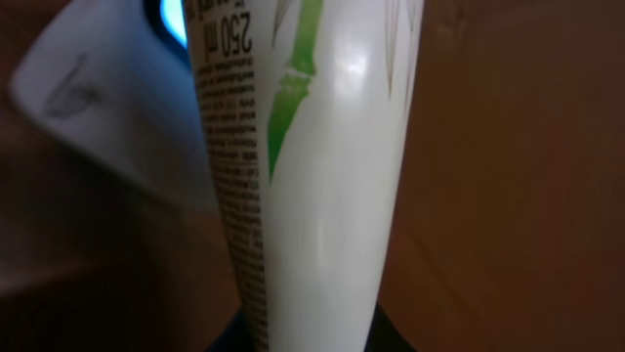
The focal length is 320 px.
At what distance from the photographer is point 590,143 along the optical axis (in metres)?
0.241

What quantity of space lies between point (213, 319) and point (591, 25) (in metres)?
0.274

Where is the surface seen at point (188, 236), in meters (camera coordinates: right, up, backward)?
(-0.063, -0.032, -0.164)

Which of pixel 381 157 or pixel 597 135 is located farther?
pixel 597 135

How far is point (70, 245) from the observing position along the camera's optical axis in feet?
0.414

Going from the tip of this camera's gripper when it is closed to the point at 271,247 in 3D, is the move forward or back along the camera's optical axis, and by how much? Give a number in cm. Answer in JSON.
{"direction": "back", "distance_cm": 3.9}

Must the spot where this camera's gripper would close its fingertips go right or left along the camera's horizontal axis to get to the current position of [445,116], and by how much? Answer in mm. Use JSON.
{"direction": "right", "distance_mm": 114}

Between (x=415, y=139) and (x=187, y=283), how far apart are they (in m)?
0.224

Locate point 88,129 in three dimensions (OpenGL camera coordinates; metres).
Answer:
(-0.092, 0.019, -0.131)

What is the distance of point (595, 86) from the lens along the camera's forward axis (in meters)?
0.210

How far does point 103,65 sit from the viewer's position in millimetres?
128

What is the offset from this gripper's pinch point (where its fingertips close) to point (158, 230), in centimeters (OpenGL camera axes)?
(-7.3, 0.8, -5.8)

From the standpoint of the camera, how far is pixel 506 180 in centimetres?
29.3

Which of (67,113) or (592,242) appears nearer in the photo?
(67,113)

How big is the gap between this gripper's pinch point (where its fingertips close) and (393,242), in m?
0.265

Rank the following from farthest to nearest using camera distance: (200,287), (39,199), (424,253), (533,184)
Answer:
(424,253) > (533,184) > (200,287) > (39,199)

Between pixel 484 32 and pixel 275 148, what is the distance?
21.6cm

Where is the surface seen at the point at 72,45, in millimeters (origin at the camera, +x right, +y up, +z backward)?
(-94, 51, -124)

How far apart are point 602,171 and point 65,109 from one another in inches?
14.17

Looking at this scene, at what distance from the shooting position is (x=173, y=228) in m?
0.159

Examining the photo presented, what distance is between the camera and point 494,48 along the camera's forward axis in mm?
212

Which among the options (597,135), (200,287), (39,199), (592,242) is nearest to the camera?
(39,199)

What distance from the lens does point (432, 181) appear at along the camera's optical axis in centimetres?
32.3

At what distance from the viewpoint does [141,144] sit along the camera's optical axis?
14.1 centimetres

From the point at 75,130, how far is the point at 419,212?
32.8cm

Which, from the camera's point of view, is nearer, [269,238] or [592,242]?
[269,238]

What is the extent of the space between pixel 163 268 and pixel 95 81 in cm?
8.8
